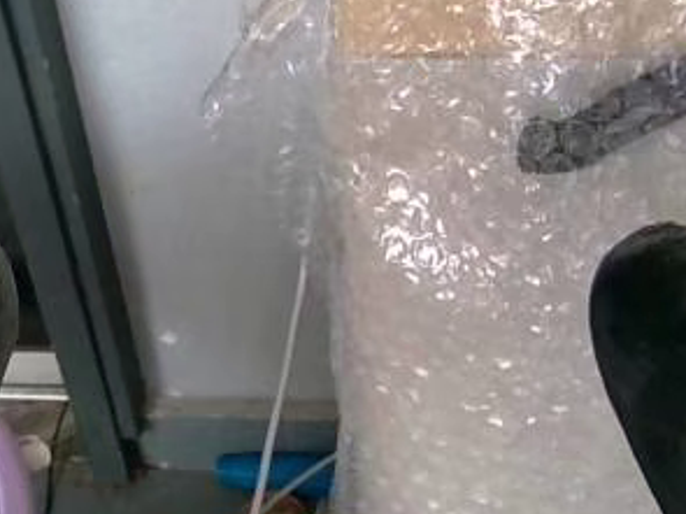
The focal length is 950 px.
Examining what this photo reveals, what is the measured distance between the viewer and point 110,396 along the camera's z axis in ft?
3.63

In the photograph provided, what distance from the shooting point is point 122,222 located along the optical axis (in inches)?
39.86

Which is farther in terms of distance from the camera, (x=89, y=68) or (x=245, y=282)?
(x=245, y=282)

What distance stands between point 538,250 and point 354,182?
0.06 m

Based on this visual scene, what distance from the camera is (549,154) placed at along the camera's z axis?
10.32 inches

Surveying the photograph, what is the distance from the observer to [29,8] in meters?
0.85

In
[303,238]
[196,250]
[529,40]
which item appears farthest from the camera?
[196,250]

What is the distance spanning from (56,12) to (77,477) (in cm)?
59.4

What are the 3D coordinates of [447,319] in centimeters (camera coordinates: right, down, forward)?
(3.1, 1.9, 29.4)

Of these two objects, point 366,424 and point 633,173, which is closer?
point 633,173

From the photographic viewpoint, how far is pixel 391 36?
25.7 centimetres

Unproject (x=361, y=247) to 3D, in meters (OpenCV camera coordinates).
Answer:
(0.005, -0.003, 0.291)

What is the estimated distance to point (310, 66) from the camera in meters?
0.27

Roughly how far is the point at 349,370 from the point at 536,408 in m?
0.06

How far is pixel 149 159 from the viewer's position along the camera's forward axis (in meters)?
0.96

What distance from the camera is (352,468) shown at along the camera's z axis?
0.35 meters

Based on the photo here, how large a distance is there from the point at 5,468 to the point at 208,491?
30.38 inches

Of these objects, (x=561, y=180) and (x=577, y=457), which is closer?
(x=561, y=180)

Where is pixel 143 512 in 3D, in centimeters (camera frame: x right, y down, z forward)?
(-23.9, 30.5, 113.5)

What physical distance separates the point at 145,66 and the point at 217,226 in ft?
0.64

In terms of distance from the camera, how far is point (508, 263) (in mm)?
280

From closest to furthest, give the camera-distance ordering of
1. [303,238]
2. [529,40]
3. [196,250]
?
[529,40], [303,238], [196,250]

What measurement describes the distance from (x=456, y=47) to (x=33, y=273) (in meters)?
0.83
